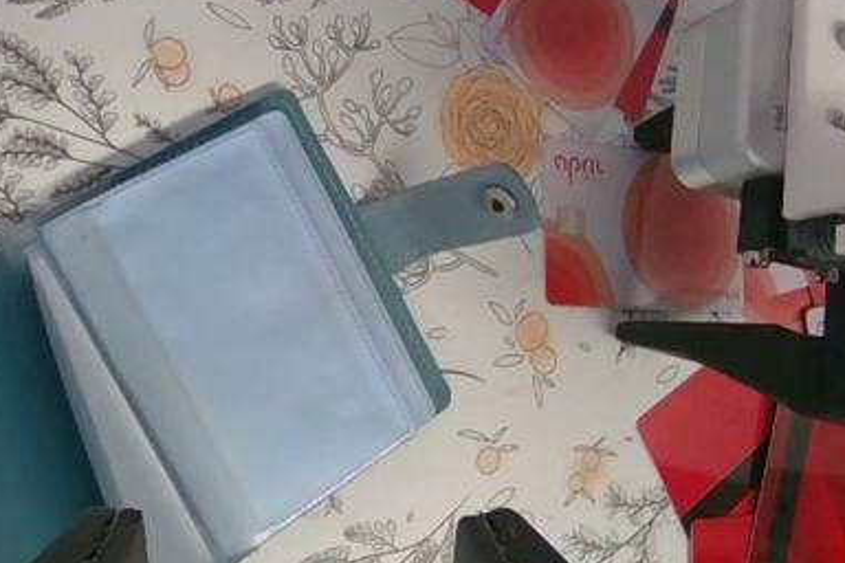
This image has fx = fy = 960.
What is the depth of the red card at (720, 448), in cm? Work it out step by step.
Actual span ≈ 5.2 cm
Endpoints: (688, 378), (748, 510)
Apparent span = √((748 − 688)² + (510 − 378)²) = 145 px
Depth = focal length × actual span / apparent span = 960 × 5.2 / 145 = 34.4 cm
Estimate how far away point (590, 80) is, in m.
0.320
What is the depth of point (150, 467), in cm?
23.7
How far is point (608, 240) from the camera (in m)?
0.316
